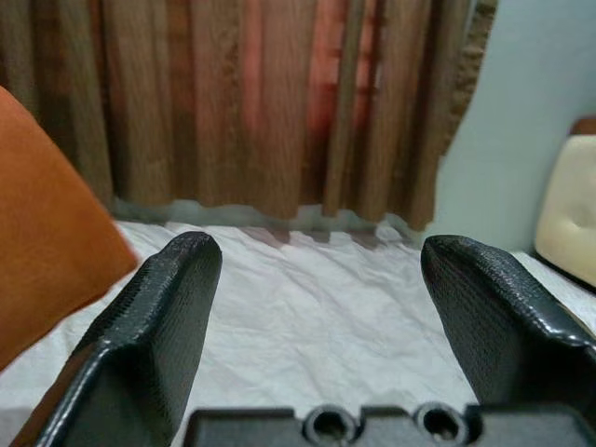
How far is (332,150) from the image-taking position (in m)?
0.990

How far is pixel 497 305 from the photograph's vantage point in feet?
0.223

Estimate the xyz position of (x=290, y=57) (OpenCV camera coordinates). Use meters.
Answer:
(-0.015, -0.390, 0.897)

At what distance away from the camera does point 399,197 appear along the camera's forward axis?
109.2 cm

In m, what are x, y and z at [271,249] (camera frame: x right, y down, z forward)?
(-0.068, 0.078, 1.017)

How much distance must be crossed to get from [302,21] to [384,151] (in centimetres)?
37.7

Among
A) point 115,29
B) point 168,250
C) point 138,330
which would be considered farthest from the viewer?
point 115,29

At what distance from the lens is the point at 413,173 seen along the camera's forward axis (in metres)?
1.049

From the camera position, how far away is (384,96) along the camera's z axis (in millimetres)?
959

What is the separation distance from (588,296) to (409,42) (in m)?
0.781

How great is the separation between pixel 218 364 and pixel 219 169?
59.5 centimetres

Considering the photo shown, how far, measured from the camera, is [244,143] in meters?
1.043

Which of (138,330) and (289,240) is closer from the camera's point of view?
(138,330)

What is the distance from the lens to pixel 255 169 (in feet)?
3.370

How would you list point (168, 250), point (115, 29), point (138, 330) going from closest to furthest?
point (138, 330) → point (168, 250) → point (115, 29)

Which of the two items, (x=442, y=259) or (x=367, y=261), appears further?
(x=367, y=261)

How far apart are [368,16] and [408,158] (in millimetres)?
386

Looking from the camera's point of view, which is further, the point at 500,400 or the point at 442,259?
the point at 442,259

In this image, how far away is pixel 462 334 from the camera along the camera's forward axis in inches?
3.21

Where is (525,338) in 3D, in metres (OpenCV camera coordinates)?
(0.038, 0.020, 0.062)

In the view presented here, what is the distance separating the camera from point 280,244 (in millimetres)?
1053

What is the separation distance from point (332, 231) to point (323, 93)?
0.412 m

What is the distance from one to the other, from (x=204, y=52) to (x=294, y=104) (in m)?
0.270
